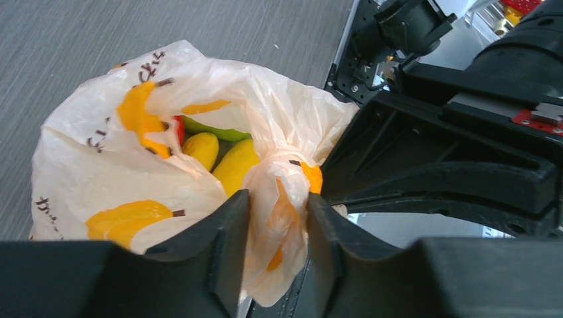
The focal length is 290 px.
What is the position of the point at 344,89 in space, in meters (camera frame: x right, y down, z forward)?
(0.104, -0.115, 0.469)

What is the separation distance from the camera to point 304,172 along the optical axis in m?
0.140

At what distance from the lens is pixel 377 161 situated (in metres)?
0.162

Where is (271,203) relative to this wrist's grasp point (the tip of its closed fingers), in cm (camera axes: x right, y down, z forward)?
(-0.2, 0.2, -1.5)

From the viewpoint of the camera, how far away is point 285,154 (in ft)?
0.474

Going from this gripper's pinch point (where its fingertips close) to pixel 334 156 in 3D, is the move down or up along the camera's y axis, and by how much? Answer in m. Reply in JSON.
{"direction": "up", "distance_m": 0.021}

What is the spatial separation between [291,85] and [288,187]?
0.068 meters

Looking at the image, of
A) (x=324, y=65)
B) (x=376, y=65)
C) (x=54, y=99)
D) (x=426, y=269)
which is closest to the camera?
(x=426, y=269)

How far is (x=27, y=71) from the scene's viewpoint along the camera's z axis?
0.963ft

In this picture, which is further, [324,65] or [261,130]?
[324,65]

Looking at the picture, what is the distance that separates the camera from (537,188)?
10.4cm

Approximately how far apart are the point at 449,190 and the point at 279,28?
37.9 centimetres

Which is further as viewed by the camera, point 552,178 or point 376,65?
point 376,65

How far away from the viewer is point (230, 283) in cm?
9.5

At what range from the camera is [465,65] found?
642 millimetres

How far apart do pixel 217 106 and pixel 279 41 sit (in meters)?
0.311

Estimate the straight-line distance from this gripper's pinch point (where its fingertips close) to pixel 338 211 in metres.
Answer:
0.043

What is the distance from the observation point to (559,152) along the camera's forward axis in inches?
3.95

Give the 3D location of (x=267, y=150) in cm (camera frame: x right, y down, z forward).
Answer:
(-0.8, -0.5, 15.2)

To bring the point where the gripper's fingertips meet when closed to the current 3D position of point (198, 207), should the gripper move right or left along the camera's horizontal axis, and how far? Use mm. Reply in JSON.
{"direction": "left", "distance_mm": 46}

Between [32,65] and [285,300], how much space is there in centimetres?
40.6

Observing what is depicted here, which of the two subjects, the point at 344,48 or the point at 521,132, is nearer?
the point at 521,132

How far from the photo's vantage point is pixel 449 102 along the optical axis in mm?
134

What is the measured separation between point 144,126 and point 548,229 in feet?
0.698

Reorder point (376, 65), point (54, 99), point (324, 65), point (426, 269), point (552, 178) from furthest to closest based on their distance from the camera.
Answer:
point (376, 65)
point (324, 65)
point (54, 99)
point (552, 178)
point (426, 269)

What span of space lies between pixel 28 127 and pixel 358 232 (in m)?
0.350

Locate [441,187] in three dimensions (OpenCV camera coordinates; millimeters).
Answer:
(76, 13, 136)
